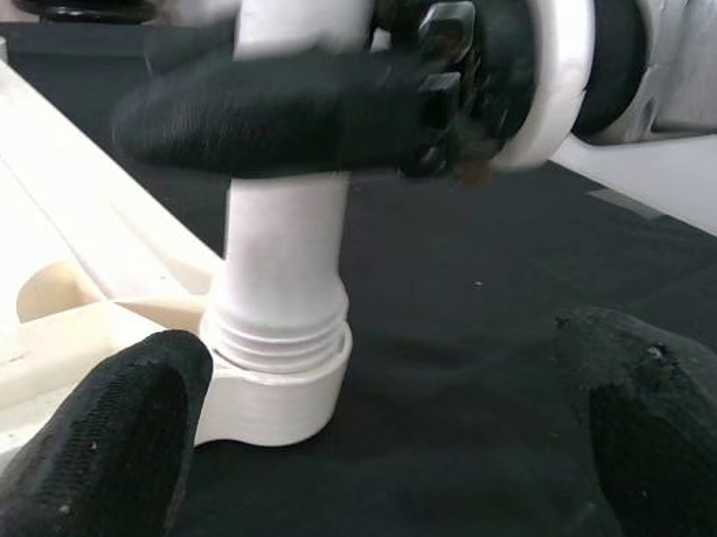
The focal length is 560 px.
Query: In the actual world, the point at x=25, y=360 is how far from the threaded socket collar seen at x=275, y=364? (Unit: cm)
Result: Close to 7.8cm.
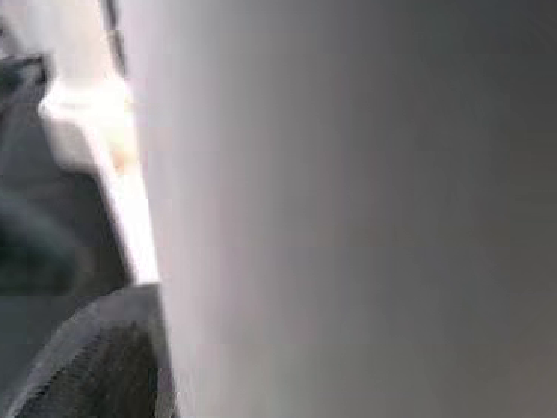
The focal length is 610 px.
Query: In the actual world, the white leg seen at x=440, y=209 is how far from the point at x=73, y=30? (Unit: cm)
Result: Close to 40.5cm.
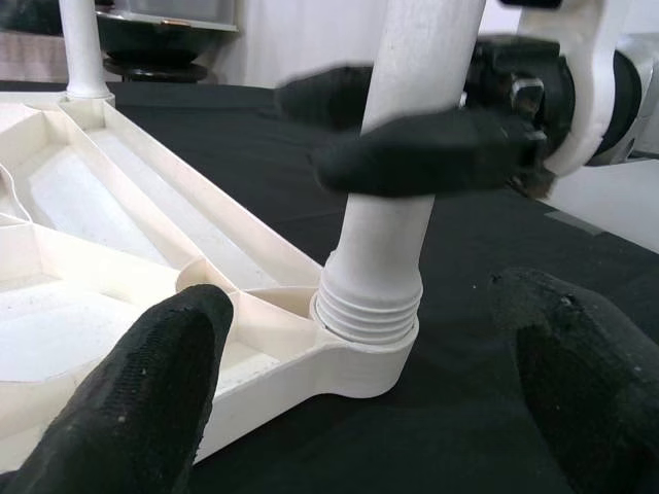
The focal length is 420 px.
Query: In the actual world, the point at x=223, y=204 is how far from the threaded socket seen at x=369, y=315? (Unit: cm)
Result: Close to 17.7cm.
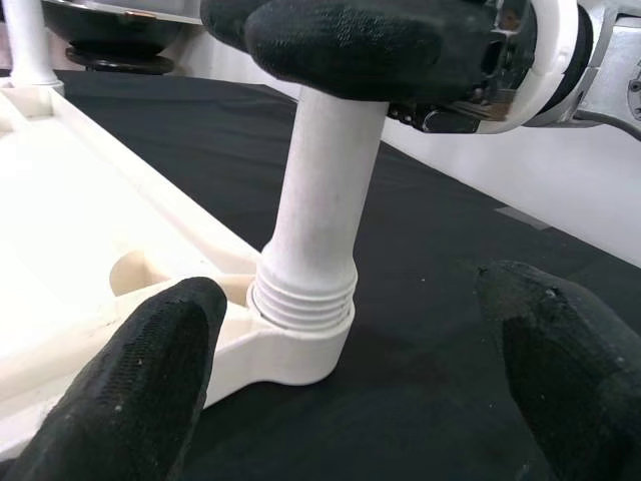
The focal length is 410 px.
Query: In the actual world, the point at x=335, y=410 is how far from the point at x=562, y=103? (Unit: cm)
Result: Close to 17.1cm.
